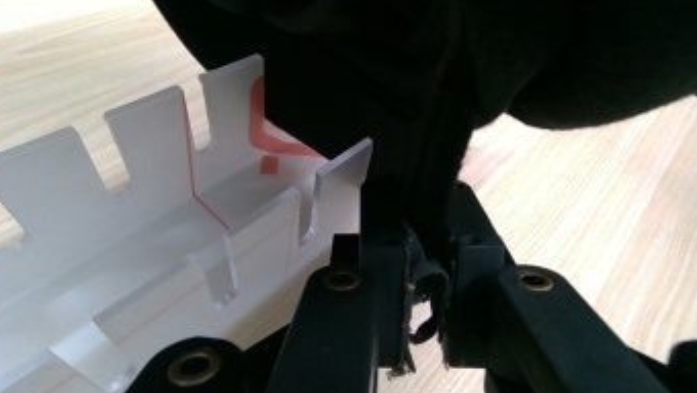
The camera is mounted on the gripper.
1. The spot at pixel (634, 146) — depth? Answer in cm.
Close to 32.0 centimeters.
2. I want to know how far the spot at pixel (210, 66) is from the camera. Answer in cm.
Roughly 19.8 centimeters.
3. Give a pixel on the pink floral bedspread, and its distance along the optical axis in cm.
This photo doesn't show any pink floral bedspread.
